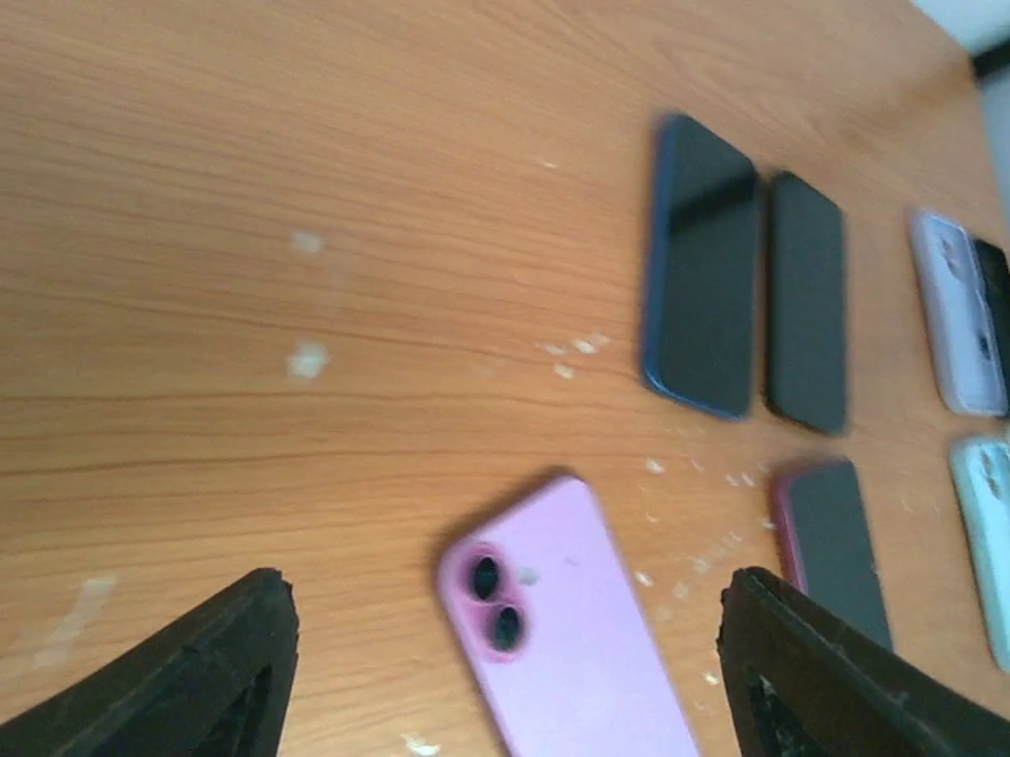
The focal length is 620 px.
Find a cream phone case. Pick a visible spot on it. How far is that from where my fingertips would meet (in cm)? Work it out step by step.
Where the fingertips would meet: pixel (508, 606), depth ≈ 9.5 cm
Cream phone case: pixel (963, 338), depth ≈ 46.1 cm
Forward = object depth - fingertip depth = 46.1 - 9.5 = 36.6 cm
Right of the fingertips ≈ 34.9 cm
Down from the fingertips ≈ -6.7 cm
Total distance = √(forward² + right² + down²) = √(36.6² + 34.9² + (-6.7)²) = 51.0 cm
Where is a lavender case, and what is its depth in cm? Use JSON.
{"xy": [579, 689], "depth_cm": 21.4}
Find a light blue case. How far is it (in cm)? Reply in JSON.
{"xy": [980, 458], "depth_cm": 44.3}
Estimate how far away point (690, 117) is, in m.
0.314
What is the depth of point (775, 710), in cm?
8.0
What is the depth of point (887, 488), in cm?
37.0
